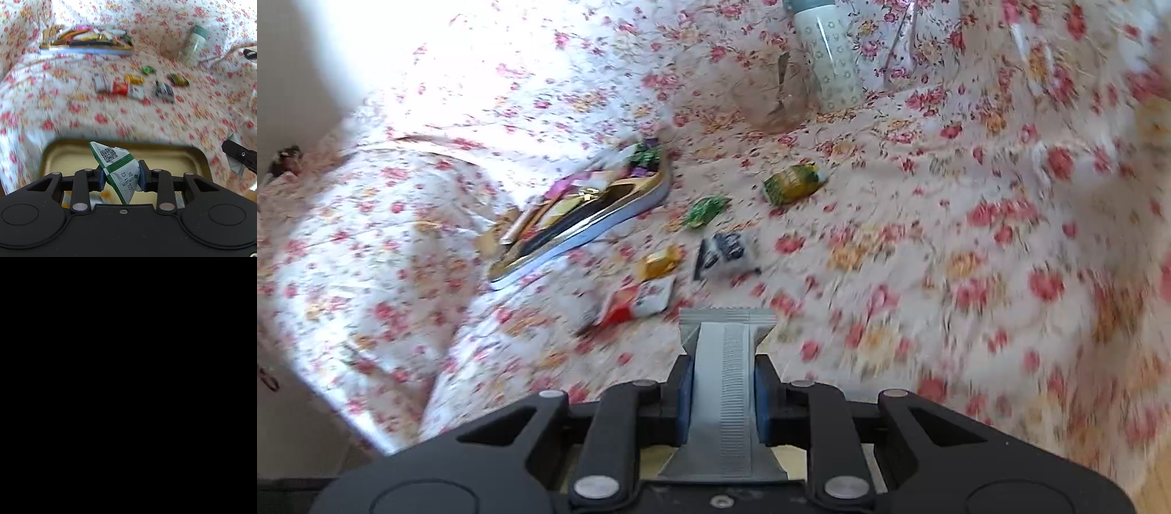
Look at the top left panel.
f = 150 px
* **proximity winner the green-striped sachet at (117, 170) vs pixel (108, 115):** The green-striped sachet at (117, 170)
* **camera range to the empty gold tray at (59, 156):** 23.2 cm
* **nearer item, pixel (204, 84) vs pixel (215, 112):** Pixel (215, 112)
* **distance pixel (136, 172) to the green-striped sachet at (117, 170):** 1.8 cm
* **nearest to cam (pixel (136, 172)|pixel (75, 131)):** Pixel (136, 172)
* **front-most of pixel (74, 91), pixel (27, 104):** Pixel (27, 104)
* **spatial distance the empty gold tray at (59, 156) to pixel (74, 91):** 14.5 cm
